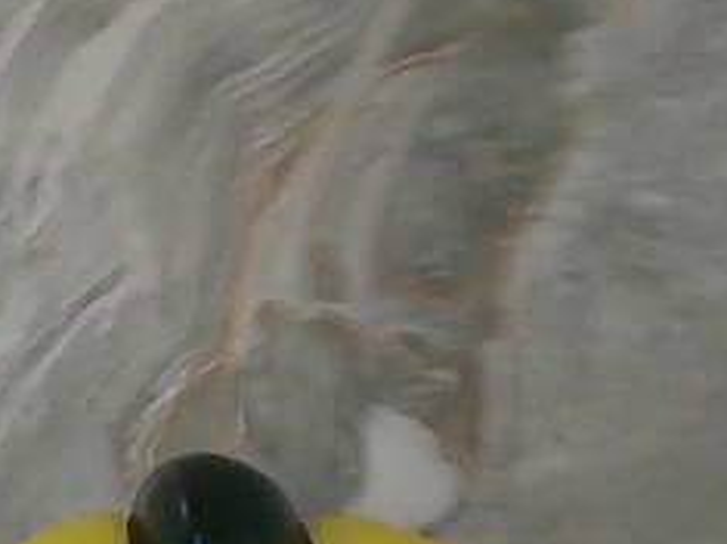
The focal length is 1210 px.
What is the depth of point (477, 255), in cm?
19.6
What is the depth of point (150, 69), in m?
0.19
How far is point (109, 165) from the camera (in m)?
0.19
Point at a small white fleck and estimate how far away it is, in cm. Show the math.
Location: (406, 468)
Opposite edges: (364, 459), (459, 486)
Apparent size = √((459 − 364)² + (486 − 459)²) = 99 px
Real size ≈ 1.6 cm
Distance from the camera = focal length × real size / apparent size = 1210 × 1.6 / 99 = 19.6 cm
